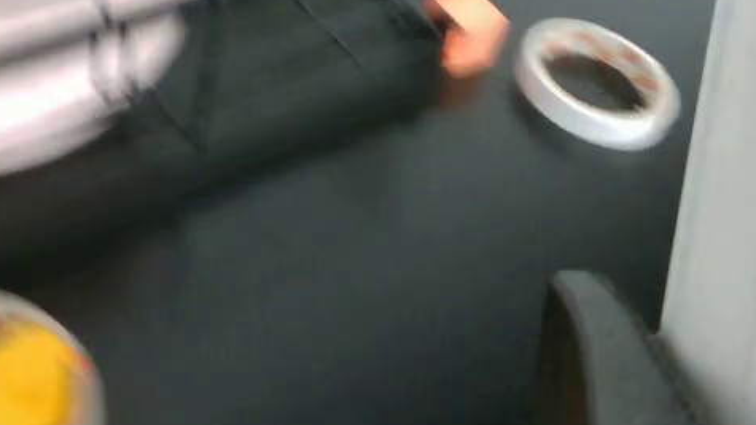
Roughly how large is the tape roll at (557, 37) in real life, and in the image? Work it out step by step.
Actual span ≈ 10.9 cm
Edge pixels: (521, 47), (672, 123)
Span in pixels = sqrt((672 - 521)^2 + (123 - 47)^2) = 169 px
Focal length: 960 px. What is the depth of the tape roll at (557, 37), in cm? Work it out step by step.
Distance from the camera = focal length * actual span / span in pixels = 960 * 10.9 / 169 = 61.9 cm
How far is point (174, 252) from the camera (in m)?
0.496
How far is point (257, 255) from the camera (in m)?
0.506
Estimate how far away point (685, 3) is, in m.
0.765
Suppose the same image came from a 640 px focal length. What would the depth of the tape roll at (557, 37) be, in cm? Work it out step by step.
Distance from the camera = focal length * actual span / span in pixels = 640 * 10.9 / 169 = 41.3 cm
